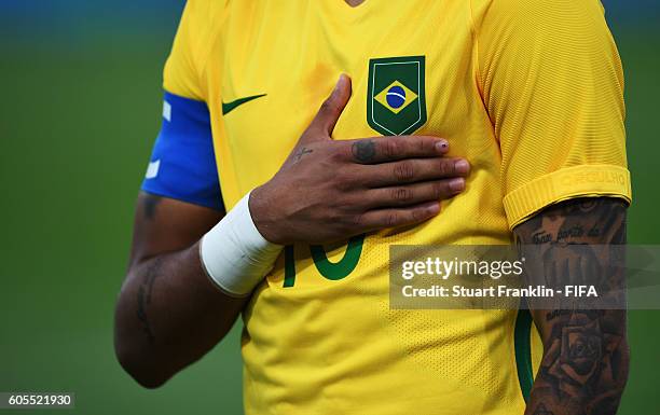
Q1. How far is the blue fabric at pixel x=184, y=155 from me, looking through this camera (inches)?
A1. 57.6 inches.

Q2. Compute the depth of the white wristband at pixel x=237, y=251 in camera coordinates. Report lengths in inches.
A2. 52.5 inches.

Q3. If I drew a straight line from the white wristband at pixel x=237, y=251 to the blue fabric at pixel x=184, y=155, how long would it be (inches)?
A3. 6.6 inches.

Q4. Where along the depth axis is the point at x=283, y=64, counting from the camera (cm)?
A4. 132.0 centimeters.

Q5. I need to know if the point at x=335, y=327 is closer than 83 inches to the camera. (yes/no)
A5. Yes.

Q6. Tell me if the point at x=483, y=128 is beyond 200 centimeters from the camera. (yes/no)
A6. No.

